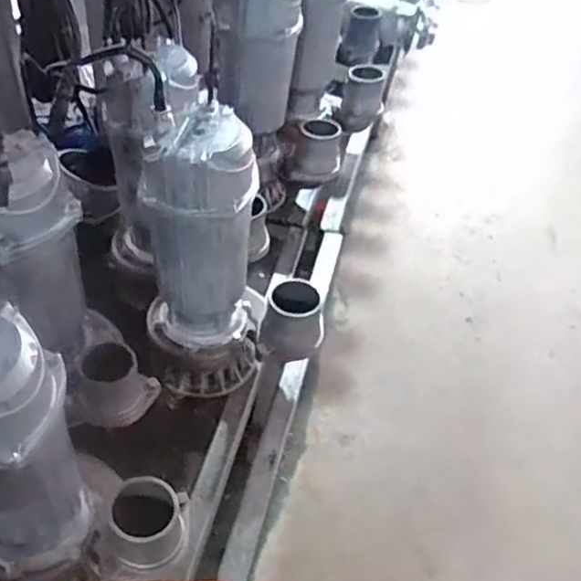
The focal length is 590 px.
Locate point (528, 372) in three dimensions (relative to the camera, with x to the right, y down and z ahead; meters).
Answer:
(0.798, 0.294, 2.167)

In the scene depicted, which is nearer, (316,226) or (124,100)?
(124,100)

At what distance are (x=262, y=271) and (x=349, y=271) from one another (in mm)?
1409

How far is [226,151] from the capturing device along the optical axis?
0.654m

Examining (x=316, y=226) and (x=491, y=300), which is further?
(x=491, y=300)

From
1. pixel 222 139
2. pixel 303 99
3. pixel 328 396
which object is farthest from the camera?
pixel 328 396

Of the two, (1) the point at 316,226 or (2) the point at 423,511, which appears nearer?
(1) the point at 316,226

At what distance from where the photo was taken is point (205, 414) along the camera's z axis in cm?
85.9

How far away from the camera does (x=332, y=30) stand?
47.54 inches

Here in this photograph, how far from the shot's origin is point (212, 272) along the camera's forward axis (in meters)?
0.728

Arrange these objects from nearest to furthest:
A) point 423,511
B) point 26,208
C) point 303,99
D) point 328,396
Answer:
point 26,208 < point 303,99 < point 423,511 < point 328,396

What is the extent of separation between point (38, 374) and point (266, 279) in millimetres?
670

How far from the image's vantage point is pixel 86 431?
77.5 cm

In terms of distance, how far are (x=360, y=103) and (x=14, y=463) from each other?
1.099m

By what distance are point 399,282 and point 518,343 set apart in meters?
0.466

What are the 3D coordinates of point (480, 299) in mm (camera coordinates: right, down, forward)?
(662, 47, 2279)

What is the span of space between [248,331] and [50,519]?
1.383 ft

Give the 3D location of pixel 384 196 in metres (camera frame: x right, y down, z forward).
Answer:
(0.406, -0.408, 2.898)

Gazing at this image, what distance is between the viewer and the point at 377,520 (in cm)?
160.4

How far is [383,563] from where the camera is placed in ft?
5.072

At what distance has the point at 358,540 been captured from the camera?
156.5 centimetres

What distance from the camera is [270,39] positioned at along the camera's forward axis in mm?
965

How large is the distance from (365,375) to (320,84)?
1079 millimetres
